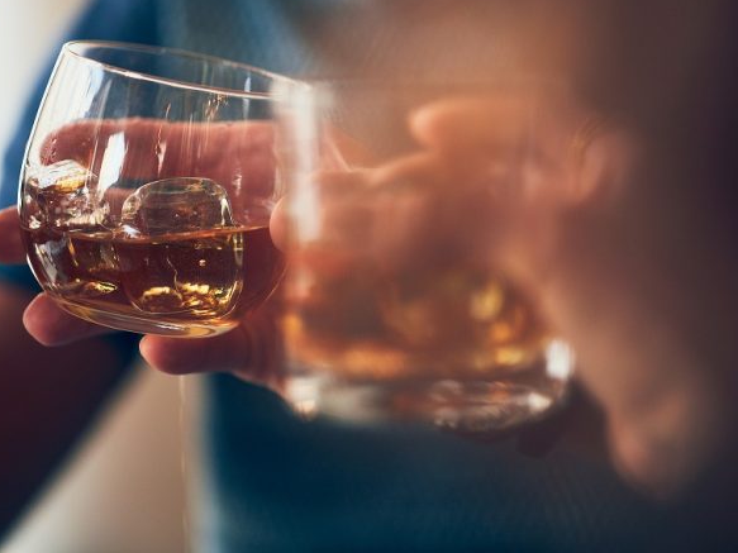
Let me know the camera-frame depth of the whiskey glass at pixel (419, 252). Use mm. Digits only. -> 416
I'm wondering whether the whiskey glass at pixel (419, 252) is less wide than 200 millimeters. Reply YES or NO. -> YES.
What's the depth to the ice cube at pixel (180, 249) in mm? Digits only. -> 442
